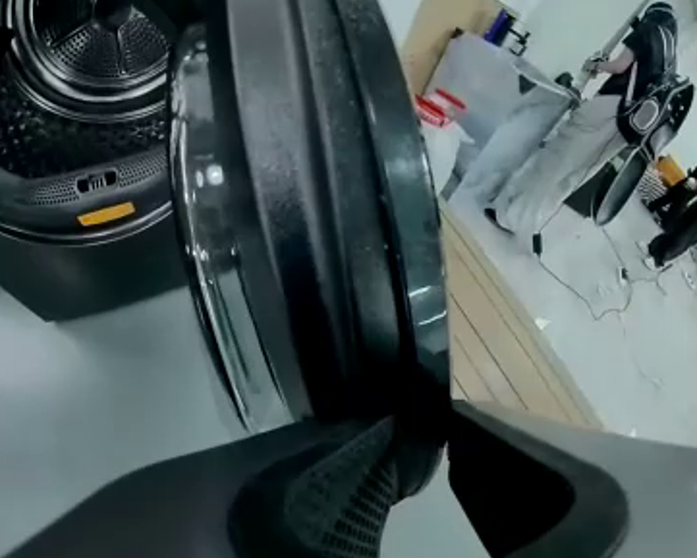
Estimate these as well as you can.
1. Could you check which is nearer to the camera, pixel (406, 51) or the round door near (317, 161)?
the round door near (317, 161)
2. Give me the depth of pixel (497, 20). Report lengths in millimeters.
approx. 956 mm
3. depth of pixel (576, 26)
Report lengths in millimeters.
approx. 1280 mm
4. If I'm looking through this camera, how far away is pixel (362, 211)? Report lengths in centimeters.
approx. 8.0 cm
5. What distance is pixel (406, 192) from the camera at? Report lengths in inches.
approx. 3.0 in
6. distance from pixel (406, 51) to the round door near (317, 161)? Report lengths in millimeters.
approx. 1441 mm
